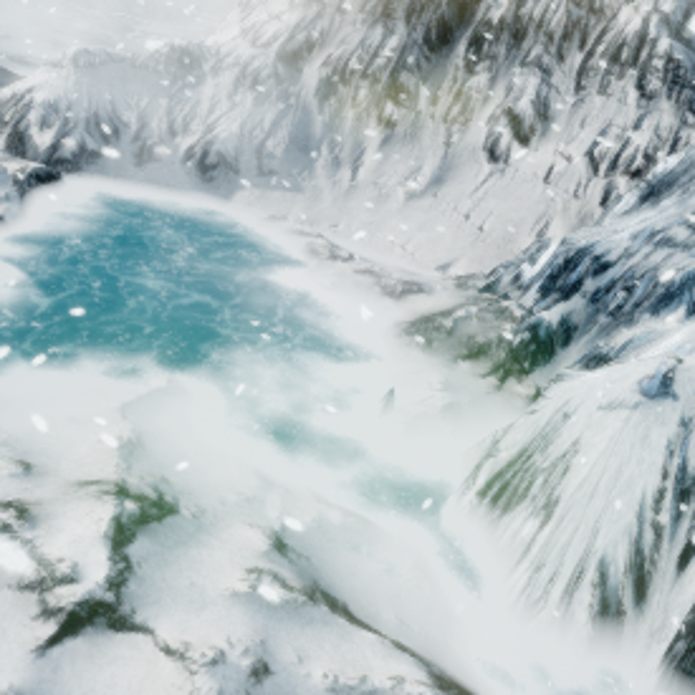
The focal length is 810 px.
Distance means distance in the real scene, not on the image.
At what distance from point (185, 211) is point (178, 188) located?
458 millimetres

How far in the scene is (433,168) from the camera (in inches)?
412

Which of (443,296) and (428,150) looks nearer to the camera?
(443,296)

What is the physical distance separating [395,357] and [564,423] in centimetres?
202

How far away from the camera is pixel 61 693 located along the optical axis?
3.21 meters

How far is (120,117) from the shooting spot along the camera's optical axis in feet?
32.6

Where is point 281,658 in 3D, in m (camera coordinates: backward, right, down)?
(-3.55, -0.25, 1.18)

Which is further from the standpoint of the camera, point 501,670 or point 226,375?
point 226,375

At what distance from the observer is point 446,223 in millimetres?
9793

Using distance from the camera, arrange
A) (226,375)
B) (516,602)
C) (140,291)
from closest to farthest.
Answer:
1. (516,602)
2. (226,375)
3. (140,291)

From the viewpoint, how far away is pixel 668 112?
1038 cm

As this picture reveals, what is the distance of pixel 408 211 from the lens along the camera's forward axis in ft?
32.7

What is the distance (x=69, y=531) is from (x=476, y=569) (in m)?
2.30

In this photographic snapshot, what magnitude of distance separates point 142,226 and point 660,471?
6038mm

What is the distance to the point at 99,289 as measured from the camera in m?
7.22

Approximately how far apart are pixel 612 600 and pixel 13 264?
5.32 metres

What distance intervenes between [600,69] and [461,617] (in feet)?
28.7

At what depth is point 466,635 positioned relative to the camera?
433 centimetres

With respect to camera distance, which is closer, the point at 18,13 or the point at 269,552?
the point at 269,552

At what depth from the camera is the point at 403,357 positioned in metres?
6.85

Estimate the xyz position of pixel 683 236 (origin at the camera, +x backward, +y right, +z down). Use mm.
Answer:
(-7615, 3249, -1101)

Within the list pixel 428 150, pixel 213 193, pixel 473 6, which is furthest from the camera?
pixel 473 6

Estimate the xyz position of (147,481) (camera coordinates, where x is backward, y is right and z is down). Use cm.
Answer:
(-448, -103, 64)
